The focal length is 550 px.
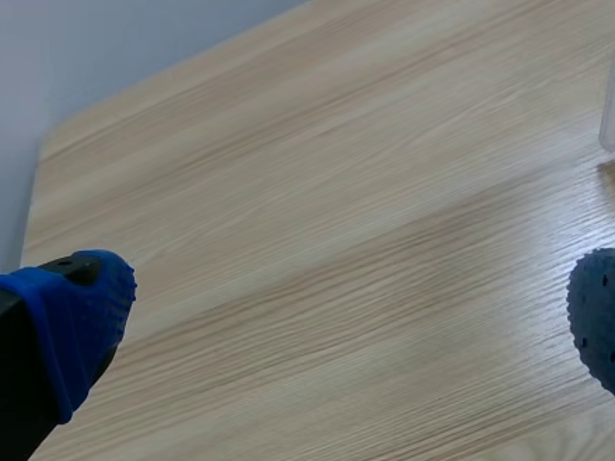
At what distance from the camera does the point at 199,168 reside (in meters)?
0.516

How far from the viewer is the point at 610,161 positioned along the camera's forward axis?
36.2 centimetres

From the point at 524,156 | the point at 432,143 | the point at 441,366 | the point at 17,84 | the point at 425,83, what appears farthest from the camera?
the point at 17,84

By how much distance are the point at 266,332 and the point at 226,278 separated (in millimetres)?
66

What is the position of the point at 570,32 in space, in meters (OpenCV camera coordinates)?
(0.219, -0.164, 0.459)

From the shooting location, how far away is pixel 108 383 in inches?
15.17

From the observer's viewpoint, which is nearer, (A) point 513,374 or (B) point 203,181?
(A) point 513,374

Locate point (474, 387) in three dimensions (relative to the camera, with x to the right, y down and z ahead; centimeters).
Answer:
(9.1, 8.6, 29.7)

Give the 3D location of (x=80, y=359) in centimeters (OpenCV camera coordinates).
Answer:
(-4.0, 2.3, 9.5)

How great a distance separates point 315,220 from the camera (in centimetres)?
42.1

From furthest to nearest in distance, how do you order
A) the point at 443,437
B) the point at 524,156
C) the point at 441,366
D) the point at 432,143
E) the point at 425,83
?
the point at 425,83 > the point at 432,143 > the point at 524,156 > the point at 441,366 > the point at 443,437

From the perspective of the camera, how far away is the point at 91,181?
1.858ft

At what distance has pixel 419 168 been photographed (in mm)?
419

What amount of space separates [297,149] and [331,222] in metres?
0.099

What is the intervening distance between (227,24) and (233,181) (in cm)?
39.3

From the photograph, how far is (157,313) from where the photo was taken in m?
0.414

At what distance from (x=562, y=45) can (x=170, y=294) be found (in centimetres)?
37.5

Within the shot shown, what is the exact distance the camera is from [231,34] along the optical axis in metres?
0.790

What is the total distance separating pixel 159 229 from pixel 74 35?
0.360m

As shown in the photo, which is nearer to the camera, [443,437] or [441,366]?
[443,437]

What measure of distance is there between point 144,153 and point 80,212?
0.087 metres

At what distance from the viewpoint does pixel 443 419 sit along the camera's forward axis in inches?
11.45

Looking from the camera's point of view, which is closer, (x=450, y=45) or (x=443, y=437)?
(x=443, y=437)
